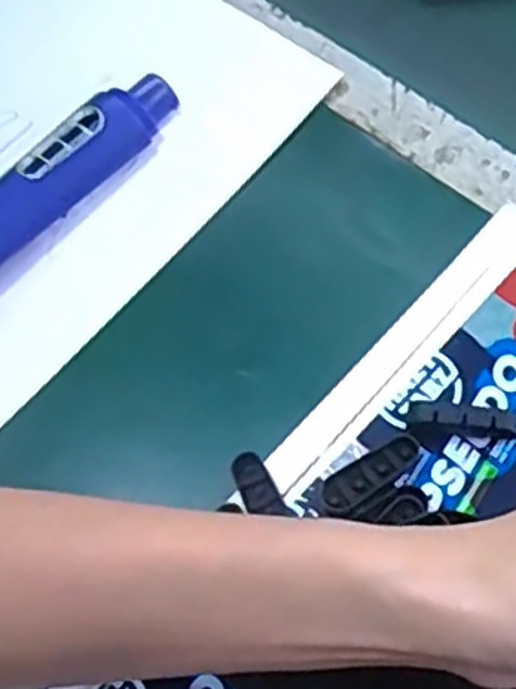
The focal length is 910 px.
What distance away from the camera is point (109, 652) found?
301 millimetres

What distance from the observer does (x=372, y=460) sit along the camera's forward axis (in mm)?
388

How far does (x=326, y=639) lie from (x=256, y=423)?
16.4 centimetres

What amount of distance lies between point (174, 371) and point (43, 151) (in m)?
0.132

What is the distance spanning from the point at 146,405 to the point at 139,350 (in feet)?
0.095

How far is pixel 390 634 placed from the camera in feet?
0.827

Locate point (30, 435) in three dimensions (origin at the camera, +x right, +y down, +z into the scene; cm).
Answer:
(-10.3, 4.3, 43.2)

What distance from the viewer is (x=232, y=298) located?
450 mm

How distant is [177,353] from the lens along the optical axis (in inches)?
17.31

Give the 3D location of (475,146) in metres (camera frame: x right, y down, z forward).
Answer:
(0.114, -0.101, 0.479)

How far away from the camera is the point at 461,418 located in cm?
38.0

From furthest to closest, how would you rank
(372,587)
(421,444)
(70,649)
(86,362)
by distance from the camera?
1. (86,362)
2. (421,444)
3. (70,649)
4. (372,587)

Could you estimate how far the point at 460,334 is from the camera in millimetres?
411

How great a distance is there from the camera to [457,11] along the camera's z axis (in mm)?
546

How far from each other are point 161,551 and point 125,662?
0.051 m

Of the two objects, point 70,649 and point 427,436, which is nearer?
point 70,649

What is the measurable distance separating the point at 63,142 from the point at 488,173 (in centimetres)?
21.3

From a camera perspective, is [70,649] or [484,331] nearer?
[70,649]

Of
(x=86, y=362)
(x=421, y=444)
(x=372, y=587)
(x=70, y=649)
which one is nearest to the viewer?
(x=372, y=587)

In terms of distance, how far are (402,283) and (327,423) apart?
0.269ft

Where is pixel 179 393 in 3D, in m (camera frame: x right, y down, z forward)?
(-0.036, 0.024, 0.429)

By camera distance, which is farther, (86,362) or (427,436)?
(86,362)

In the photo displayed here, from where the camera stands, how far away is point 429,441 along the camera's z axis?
39.0 cm
